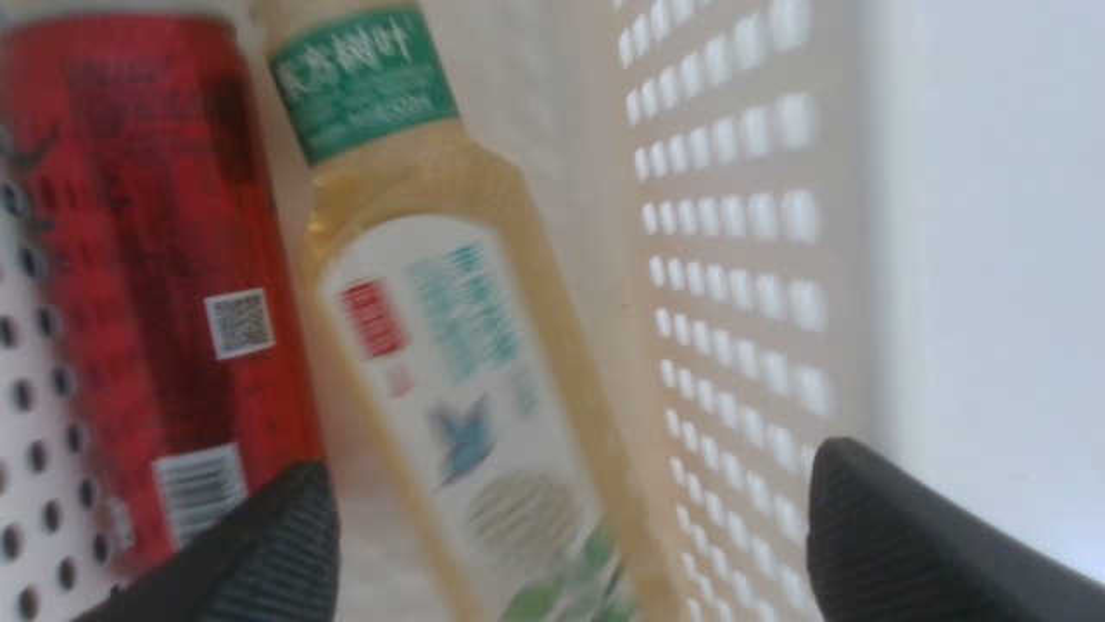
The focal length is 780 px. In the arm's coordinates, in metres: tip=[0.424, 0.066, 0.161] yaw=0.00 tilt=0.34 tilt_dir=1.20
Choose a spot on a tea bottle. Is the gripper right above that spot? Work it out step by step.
Tea bottle: pixel (448, 380)
Spot straight below the gripper: (538, 431)
Error right in the picture ≈ -0.020 m
Error up in the picture ≈ 0.014 m
Picture right, in the arm's axes = (cos(yaw), sin(yaw)) = (cos(0.00), sin(0.00)) = (1.000, 0.000)
Picture up, in the arm's axes = (-sin(yaw), cos(yaw)) = (0.000, 1.000)
Move = error right * picture right + error up * picture up = -0.020 * (1.000, 0.000) + 0.014 * (0.000, 1.000) = (-0.020, 0.014) m
Goal = tip + move = (0.424, 0.066) + (-0.020, 0.014) = (0.404, 0.080) m
Length of the move = sqrt((-0.020)^2 + 0.014^2) = 0.024 m
Lined up (within 0.02 m)? 0.024 >= 0.02, so no
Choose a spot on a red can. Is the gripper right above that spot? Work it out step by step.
Red can: pixel (140, 296)
Spot straight below the gripper: (538, 431)
Error right in the picture ≈ -0.089 m
Error up in the picture ≈ 0.035 m
Picture right, in the arm's axes = (cos(yaw), sin(yaw)) = (cos(0.00), sin(0.00)) = (1.000, 0.000)
Picture up, in the arm's axes = (-sin(yaw), cos(yaw)) = (0.000, 1.000)
Move = error right * picture right + error up * picture up = -0.089 * (1.000, 0.000) + 0.035 * (0.000, 1.000) = (-0.089, 0.035) m
Goal = tip + move = (0.424, 0.066) + (-0.089, 0.035) = (0.335, 0.101) m
Length of the move = sqrt((-0.089)^2 + 0.035^2) = 0.096 m
Lined up (within 0.02 m)? 0.096 >= 0.02, so no
